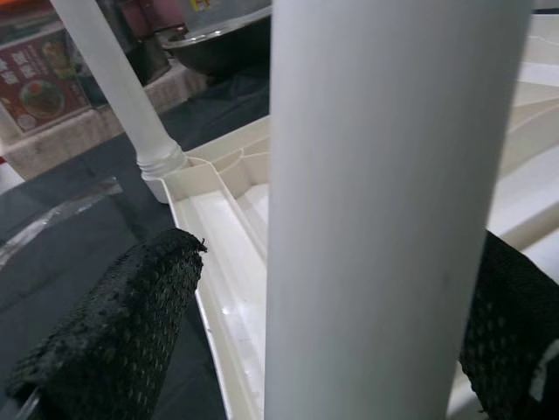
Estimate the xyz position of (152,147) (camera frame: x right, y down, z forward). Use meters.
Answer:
(-0.133, -0.064, 0.364)

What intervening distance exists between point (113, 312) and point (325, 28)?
0.057 m

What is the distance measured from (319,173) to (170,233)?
58 millimetres

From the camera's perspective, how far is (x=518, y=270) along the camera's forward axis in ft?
0.229

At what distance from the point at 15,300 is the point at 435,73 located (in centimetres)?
41.3

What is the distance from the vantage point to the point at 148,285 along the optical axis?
0.234 ft

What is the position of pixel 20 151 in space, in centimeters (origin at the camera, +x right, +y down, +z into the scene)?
(-59.1, -13.0, 79.7)

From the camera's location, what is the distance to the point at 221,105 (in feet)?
1.949

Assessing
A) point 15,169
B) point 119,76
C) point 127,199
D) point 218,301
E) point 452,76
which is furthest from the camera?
point 15,169

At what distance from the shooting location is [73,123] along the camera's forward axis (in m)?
0.833

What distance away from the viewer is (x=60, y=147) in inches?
32.84

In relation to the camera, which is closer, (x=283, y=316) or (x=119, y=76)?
(x=283, y=316)

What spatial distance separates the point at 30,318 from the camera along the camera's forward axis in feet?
1.017

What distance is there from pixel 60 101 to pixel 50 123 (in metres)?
0.058

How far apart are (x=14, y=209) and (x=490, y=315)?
620mm

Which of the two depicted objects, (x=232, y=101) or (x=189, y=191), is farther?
(x=232, y=101)

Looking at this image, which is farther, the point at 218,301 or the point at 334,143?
the point at 218,301

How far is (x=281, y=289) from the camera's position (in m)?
0.060

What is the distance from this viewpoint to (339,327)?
5.6cm

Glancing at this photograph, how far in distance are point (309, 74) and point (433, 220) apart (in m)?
0.027

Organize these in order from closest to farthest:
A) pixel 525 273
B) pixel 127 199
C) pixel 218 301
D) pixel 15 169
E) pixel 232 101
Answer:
1. pixel 525 273
2. pixel 218 301
3. pixel 127 199
4. pixel 232 101
5. pixel 15 169

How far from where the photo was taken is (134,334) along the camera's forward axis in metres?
0.065

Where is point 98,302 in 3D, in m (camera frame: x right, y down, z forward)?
(-0.033, 0.017, 0.064)
